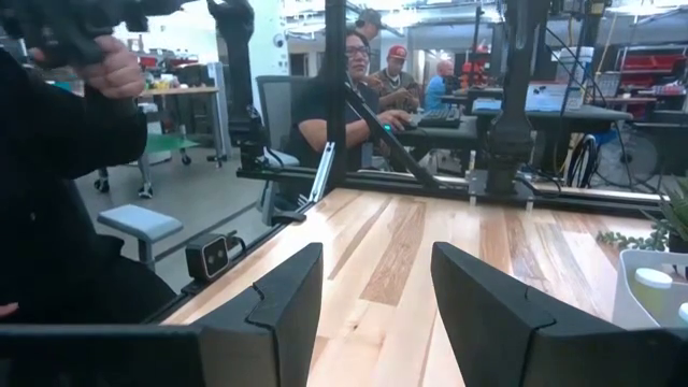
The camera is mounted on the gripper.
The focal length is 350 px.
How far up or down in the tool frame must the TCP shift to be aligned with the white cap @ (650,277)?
5.0 inches down

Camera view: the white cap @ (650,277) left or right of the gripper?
right

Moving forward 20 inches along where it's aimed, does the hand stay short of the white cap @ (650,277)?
no

